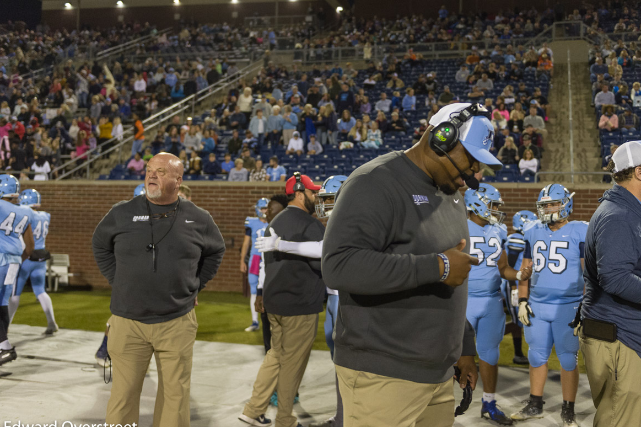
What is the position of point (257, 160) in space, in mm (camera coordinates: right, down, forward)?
(-1480, -1239, 13486)

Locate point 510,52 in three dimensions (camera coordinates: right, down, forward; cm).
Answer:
(593, -503, 1790)

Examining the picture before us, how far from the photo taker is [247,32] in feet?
86.0

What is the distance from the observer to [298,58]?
21179 mm

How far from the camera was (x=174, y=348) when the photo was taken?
3832 millimetres

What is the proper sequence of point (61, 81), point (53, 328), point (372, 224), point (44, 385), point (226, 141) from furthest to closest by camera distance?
point (61, 81) → point (226, 141) → point (53, 328) → point (44, 385) → point (372, 224)

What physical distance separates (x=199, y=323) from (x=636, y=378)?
749 cm

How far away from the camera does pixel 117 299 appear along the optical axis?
387 cm

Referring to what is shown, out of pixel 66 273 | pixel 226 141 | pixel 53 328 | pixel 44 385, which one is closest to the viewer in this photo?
pixel 44 385

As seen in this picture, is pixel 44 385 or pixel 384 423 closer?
pixel 384 423

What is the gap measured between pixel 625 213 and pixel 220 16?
99.1 feet

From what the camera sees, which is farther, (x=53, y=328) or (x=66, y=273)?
(x=66, y=273)

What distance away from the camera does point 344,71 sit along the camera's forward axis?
19304mm

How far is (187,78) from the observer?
21385 millimetres

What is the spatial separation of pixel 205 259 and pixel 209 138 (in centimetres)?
1153

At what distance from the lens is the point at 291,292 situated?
4801mm

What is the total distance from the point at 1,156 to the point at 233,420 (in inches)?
587

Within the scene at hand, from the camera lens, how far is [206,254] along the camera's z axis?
4.25 m

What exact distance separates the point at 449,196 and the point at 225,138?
14.3 meters

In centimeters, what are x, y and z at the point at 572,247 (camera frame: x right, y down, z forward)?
(224, 30, 509)

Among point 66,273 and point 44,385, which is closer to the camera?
point 44,385

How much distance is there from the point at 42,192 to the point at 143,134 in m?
3.39

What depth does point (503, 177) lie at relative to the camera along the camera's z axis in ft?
39.0
